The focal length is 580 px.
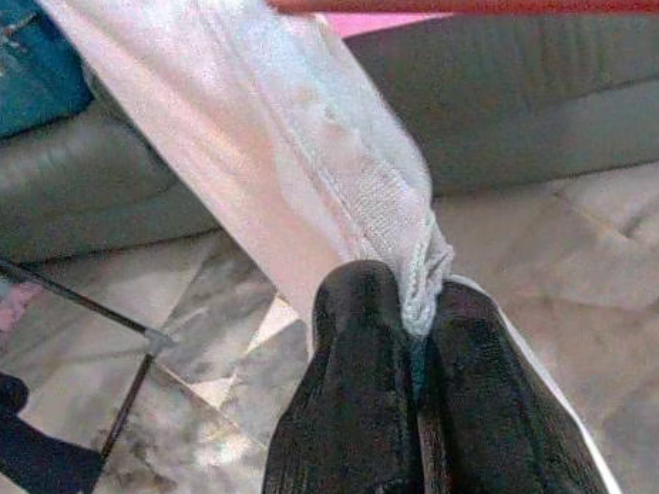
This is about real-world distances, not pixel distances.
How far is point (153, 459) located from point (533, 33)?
3.128 feet

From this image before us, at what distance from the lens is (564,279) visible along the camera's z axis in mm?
875

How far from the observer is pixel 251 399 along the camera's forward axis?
1041mm

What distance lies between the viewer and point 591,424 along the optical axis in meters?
0.73

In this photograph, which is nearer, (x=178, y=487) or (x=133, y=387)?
(x=178, y=487)

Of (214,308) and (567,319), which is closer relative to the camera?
(567,319)

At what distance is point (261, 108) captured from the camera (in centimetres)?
12.0

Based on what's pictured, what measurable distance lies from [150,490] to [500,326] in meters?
1.09

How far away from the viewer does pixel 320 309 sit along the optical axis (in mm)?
81

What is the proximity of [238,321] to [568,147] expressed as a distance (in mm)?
712

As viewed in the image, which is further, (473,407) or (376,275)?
(376,275)

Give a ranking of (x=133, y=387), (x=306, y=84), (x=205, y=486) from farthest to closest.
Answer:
1. (x=133, y=387)
2. (x=205, y=486)
3. (x=306, y=84)

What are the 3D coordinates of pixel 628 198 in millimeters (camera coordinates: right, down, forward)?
(488, -79, 907)

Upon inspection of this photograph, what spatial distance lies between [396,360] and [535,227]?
3.144 feet

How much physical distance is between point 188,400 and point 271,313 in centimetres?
22.8

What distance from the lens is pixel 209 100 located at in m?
0.13

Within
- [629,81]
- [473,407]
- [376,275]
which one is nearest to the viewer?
[473,407]

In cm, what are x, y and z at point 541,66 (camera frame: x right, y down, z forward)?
(28.9, -24.7, 76.9)

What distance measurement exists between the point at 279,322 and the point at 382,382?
1075mm

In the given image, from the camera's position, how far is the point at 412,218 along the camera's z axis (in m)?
0.09

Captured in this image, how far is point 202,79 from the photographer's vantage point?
0.13 m

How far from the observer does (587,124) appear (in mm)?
850

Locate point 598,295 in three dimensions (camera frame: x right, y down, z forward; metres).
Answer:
(0.403, 0.072, 0.833)
